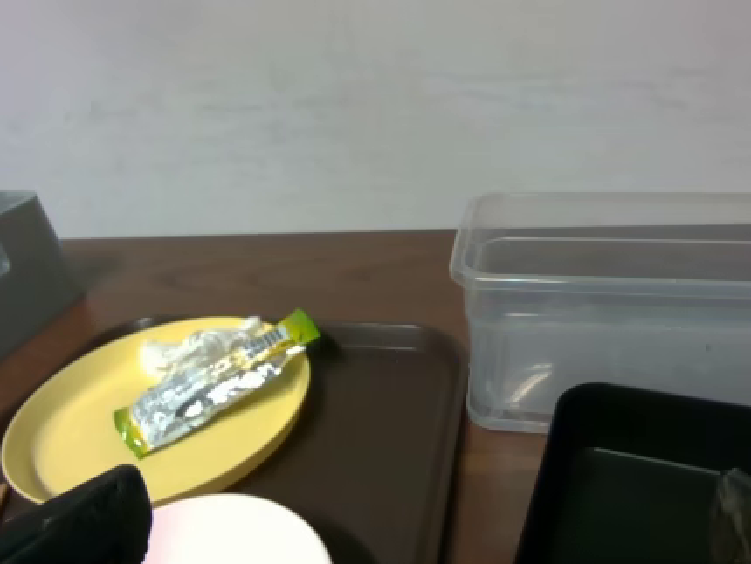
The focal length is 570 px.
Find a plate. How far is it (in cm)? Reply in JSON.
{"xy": [63, 446], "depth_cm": 35.0}
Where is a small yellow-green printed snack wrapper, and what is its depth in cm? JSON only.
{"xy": [199, 392], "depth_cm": 35.3}
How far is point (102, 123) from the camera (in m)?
0.592
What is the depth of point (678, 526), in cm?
27.7
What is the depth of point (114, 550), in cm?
8.7
